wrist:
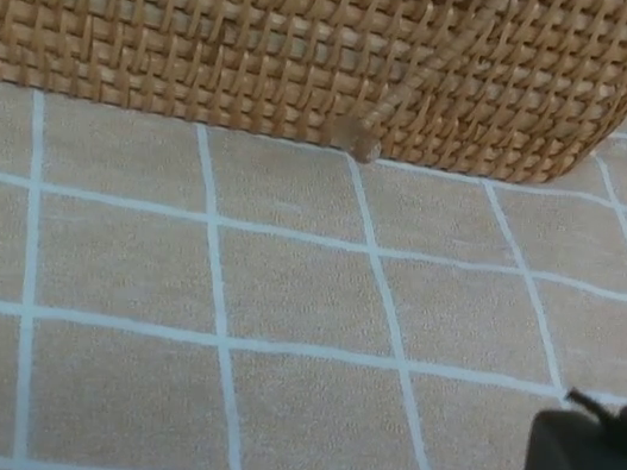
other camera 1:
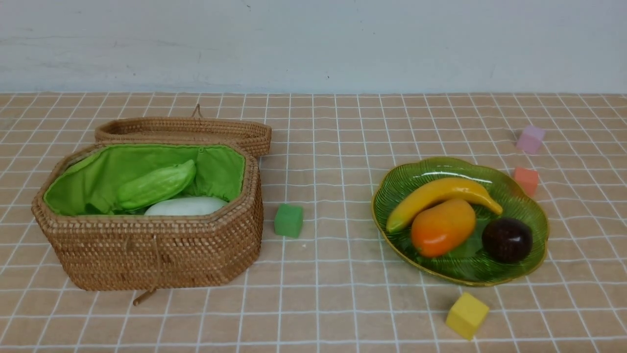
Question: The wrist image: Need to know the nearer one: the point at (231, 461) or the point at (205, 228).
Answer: That's the point at (231, 461).

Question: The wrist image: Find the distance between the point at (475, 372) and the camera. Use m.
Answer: Roughly 0.285m from the viewpoint.

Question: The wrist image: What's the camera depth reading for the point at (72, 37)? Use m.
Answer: Around 0.267m.

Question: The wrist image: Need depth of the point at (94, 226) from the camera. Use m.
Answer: Roughly 0.261m.

